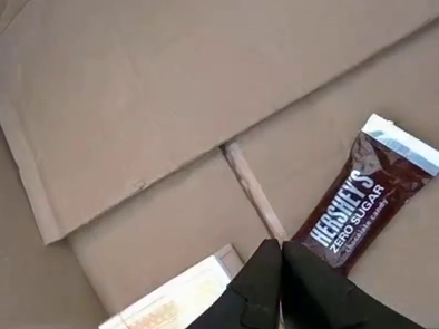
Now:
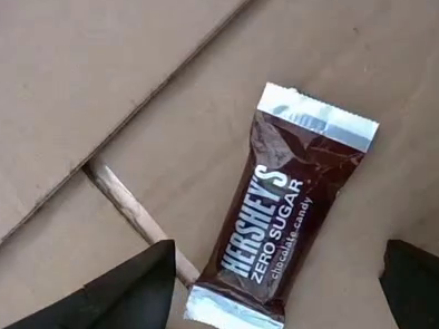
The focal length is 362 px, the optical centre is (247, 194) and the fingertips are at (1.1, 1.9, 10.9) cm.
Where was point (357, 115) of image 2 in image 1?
[433, 148]
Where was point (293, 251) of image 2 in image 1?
[365, 235]
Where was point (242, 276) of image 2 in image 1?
[323, 245]
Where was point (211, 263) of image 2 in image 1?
[302, 231]
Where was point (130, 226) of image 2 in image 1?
[244, 194]
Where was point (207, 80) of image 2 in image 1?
[331, 102]
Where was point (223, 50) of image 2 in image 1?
[348, 82]
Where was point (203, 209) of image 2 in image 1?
[303, 192]
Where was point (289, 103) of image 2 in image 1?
[385, 130]
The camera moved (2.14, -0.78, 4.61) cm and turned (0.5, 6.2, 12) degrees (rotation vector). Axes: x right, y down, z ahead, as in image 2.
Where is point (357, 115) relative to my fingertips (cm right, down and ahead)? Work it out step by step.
Match in image 1: (433, 148)
Lens distortion: small, but there's too little parallax to triangulate reliably
Depth: about 9.7 cm
Right of the camera = (x - centre x) * depth / focal length = (357 - 247) * 9.7 / 362 = 2.9 cm
Down from the camera = (y - centre y) * depth / focal length = (115 - 194) * 9.7 / 362 = -2.1 cm
Offset = (right, down, depth) - fingertips = (2.9, -2.1, 9.7) - (1.1, 1.9, 10.9) = (1.8, -4.0, -1.2) cm
Between the fingers? no
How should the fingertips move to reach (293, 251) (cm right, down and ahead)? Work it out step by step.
Match in image 1: (365, 235)
Lens distortion: small
Corrected for the turn = (365, 235) rotated by (-0.5, -6.2, -12) degrees = (329, 216)
Parallax in x = 329 - 293 = 36 px
Pixels from centre = 329 - 247 = 82 px
Depth = (focal length * move right - pixels from centre * move ahead) / parallax = (362 * 2.14 - 82 * 4.61) / 36 = (774.68 - 378.02) / 36 = 396.66 / 36 = 11.0 cm
Right of the camera = (x - centre x) * depth / focal length = (293 - 247) * 11.0 / 362 = 1.4 cm
Down from the camera = (y - centre y) * depth / focal length = (251 - 194) * 11.0 / 362 = 1.7 cm
Offset = (right, down, depth) - fingertips = (1.4, 1.7, 11.0) - (1.1, 1.9, 10.9) = (0.3, -0.2, 0.1) cm
Between the fingers? yes
